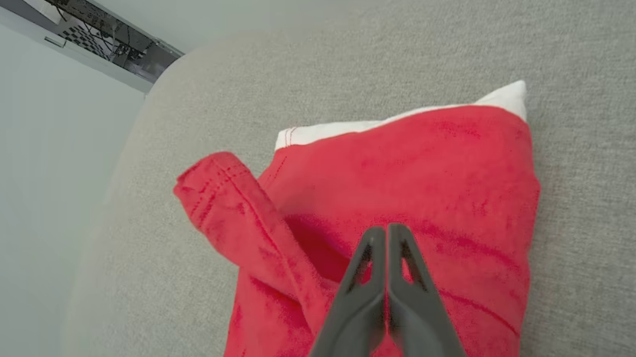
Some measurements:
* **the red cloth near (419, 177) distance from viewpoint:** 0.15m.
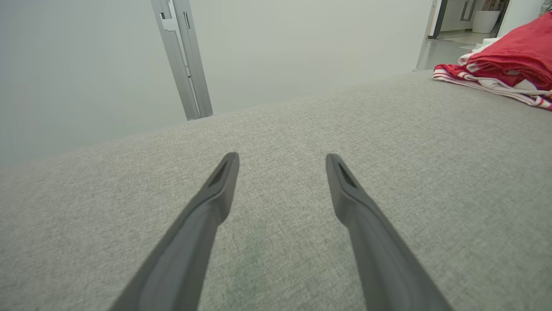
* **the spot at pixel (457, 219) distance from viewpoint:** 0.13m.
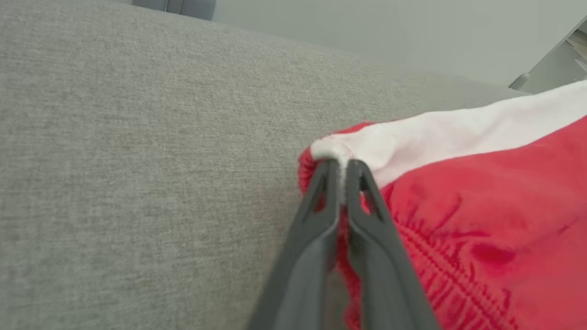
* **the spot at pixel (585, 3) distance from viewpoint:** 0.76m.
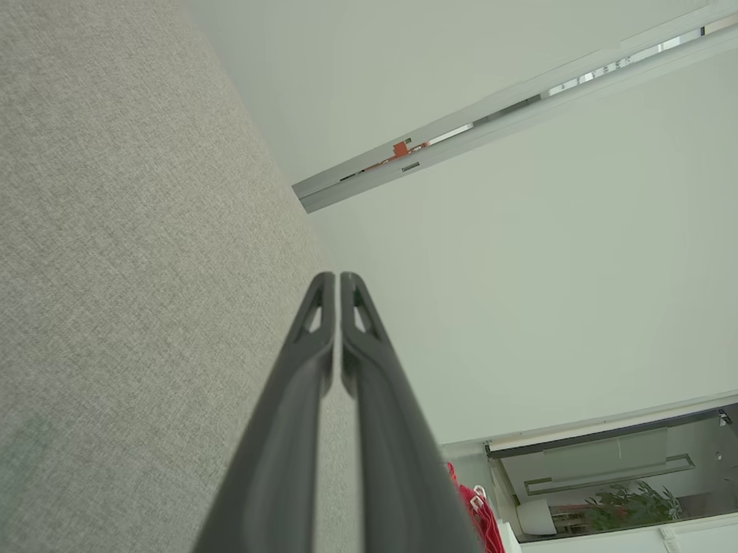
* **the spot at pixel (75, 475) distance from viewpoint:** 0.14m.
